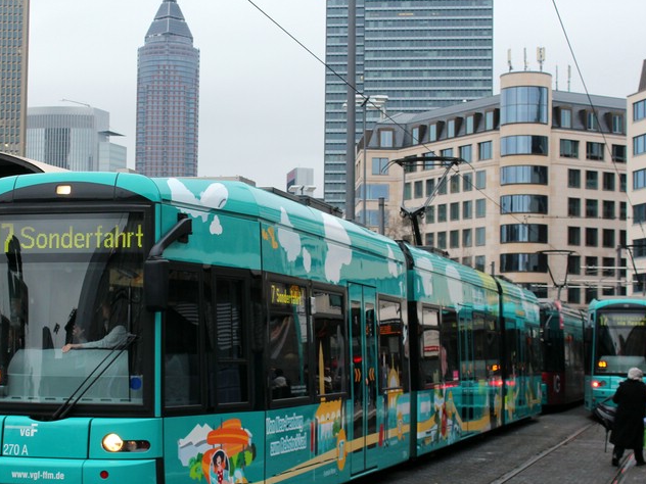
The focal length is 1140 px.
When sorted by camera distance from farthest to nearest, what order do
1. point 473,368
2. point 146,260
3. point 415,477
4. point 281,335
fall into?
1. point 473,368
2. point 415,477
3. point 281,335
4. point 146,260

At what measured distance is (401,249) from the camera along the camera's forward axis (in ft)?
52.9

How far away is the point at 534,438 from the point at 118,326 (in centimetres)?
1535

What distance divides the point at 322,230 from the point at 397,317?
3253 millimetres

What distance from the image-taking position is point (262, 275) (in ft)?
33.8

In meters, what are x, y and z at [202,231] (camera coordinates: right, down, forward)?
(-0.99, -0.09, 9.41)

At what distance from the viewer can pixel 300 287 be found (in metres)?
11.2

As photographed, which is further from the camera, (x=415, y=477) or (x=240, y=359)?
(x=415, y=477)

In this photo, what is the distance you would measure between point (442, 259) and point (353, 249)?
18.6 ft

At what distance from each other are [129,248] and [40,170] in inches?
145

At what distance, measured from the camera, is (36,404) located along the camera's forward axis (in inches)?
340

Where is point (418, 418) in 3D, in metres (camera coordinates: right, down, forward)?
(1.32, 2.44, 15.87)

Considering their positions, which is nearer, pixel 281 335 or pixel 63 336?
pixel 63 336

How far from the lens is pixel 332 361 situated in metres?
12.0

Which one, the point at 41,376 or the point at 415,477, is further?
the point at 415,477

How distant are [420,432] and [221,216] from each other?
724 centimetres

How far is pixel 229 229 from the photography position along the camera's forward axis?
9.84 meters

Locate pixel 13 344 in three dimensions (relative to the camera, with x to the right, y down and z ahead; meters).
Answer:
(-2.42, 0.80, 8.80)

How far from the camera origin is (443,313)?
1786cm

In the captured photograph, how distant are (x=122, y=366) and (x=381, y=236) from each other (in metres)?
6.91

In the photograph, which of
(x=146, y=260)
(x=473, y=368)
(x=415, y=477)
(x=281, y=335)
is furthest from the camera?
(x=473, y=368)

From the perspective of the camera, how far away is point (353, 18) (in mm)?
20408

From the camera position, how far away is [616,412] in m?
17.4
